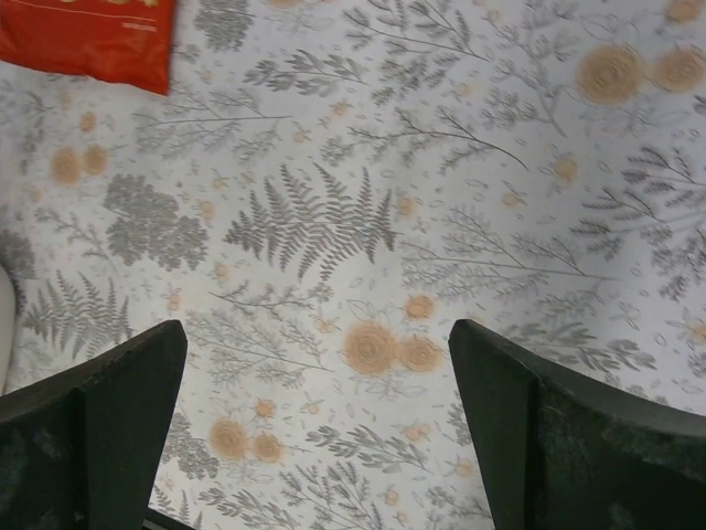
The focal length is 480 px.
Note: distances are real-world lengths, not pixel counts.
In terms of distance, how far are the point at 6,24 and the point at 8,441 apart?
1.775 feet

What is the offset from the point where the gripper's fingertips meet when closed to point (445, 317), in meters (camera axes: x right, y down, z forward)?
(0.083, 0.021, 0.233)

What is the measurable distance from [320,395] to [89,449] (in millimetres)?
344

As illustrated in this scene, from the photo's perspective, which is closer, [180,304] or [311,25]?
[311,25]

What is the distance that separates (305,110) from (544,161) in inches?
7.54

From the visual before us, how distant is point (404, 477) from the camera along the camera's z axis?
40.4 cm

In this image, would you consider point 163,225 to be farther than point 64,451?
Yes

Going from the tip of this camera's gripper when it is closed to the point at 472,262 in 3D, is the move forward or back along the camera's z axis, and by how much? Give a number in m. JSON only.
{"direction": "forward", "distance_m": 0.224}

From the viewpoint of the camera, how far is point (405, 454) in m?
0.40

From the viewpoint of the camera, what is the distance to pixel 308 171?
1.323 feet

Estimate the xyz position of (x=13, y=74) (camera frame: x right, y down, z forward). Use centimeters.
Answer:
(-36.5, -20.5, 48.6)

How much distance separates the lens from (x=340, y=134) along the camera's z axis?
1.290 feet

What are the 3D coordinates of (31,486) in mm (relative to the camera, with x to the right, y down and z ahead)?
(-48, 33, 67)

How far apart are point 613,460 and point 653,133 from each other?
331mm

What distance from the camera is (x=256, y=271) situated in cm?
42.5

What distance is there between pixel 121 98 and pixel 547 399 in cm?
48.3

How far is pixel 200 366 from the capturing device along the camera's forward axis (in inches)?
17.77

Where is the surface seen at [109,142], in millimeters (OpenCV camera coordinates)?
(-243, -122, 459)

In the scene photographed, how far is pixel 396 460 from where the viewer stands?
1.325 ft

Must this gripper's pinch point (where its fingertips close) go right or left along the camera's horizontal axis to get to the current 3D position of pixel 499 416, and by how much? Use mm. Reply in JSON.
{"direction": "right", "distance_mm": 45}

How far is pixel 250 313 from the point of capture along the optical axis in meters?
0.43

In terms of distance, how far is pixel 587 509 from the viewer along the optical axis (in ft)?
0.25

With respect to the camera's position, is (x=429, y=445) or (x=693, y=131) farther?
(x=429, y=445)

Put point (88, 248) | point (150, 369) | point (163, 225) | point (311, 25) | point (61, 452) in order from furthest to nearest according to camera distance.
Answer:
point (88, 248) > point (163, 225) > point (311, 25) > point (150, 369) > point (61, 452)

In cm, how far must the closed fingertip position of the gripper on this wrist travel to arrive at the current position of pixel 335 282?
25.6

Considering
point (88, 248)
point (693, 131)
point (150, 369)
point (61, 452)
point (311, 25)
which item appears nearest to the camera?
point (61, 452)
